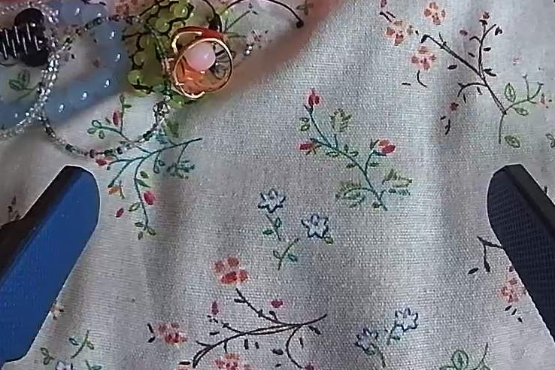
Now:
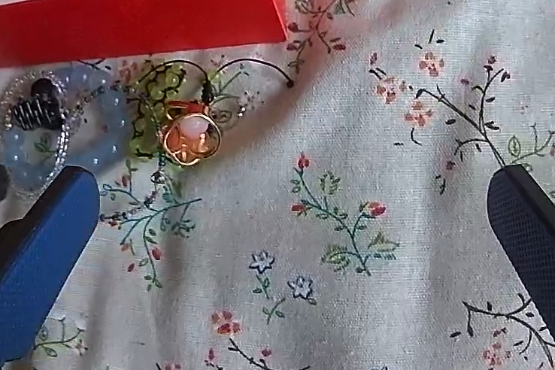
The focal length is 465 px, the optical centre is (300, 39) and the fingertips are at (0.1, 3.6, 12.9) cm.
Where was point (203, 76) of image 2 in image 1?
[211, 12]
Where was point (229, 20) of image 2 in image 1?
out of view
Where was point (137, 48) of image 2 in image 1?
out of view
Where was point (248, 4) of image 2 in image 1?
out of view
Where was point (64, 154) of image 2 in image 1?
[48, 91]
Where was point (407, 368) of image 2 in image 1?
[429, 310]
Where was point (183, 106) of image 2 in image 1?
[198, 31]
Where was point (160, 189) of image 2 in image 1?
[158, 125]
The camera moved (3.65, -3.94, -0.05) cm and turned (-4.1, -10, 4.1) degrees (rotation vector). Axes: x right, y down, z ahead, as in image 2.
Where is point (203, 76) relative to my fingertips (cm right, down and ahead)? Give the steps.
Same point in image 1: (211, 12)
Lens distortion: small
Without the rotation = (211, 12) rotated by (4.1, 10, -4.1) degrees = (290, -17)
Disparity in y = -17 − 76 = -93 px
Pixels from centre = -17 − 39 = -56 px
Depth = (focal length × move down − pixels from centre × move ahead) / disparity = (465 × (-3.94) − (-56) × (-0.05)) / (-93) = (-1832.1 − 2.8) / (-93) = -1834.9 / (-93) = 19.7 cm
Right of the camera = (x − centre x) × depth / focal length = (203 − 300) × 19.7 / 465 = -4.1 cm
Down from the camera = (y − centre y) × depth / focal length = (76 − 39) × 19.7 / 465 = 1.6 cm
Offset = (right, down, depth) − fingertips = (-4.1, 1.6, 19.7) − (0.1, 3.6, 12.9) = (-4.2, -2.0, 6.8) cm
Would closing now pinch that exact spot? no
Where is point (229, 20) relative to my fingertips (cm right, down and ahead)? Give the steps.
Same point in image 1: out of view, so can't triangulate
Estimated depth ≈ 18.1 cm
Right of the camera = (x − centre x) × depth / focal length = (229 − 300) × 18.1 / 465 = -2.8 cm
Down from the camera = (y − centre y) × depth / focal length = (20 − 39) × 18.1 / 465 = -0.7 cm
Offset = (right, down, depth) − fingertips = (-2.8, -0.7, 18.1) − (0.1, 3.6, 12.9) = (-2.9, -4.3, 5.2) cm
Would closing now pinch that exact spot? no
